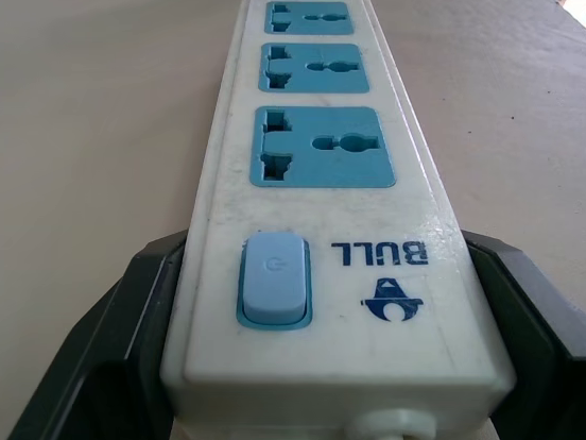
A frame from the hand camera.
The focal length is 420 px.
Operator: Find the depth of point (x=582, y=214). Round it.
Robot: 14 cm
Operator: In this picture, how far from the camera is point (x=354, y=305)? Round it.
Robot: 7 cm
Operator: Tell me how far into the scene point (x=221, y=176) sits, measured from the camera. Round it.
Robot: 10 cm
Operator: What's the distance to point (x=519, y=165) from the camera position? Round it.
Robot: 15 cm
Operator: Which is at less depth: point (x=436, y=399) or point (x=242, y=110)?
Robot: Point (x=436, y=399)
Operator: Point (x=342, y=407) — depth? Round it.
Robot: 7 cm
